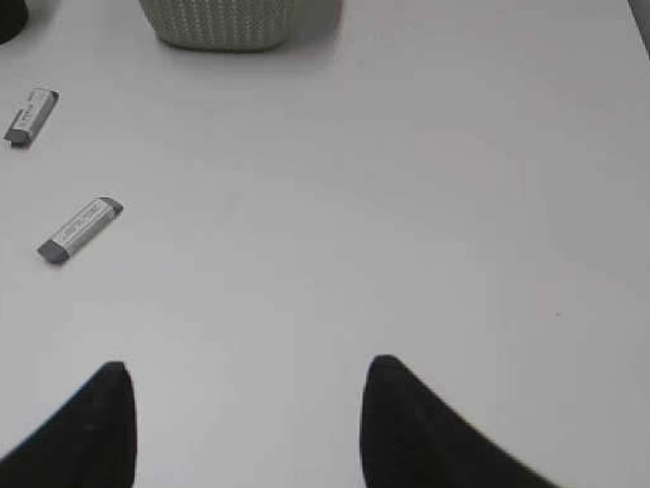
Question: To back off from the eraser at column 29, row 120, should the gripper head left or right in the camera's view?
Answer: Right

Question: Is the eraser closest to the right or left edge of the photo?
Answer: Left

